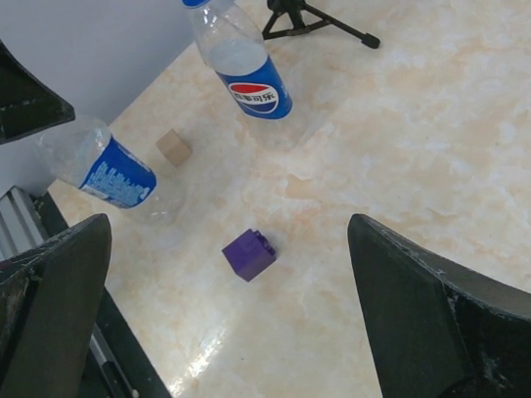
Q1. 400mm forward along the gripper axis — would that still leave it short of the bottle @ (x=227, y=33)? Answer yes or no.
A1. no

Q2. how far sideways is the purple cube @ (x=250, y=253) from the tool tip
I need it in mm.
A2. 14mm to the right

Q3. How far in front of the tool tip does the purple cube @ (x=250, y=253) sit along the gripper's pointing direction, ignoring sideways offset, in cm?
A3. 12.5cm

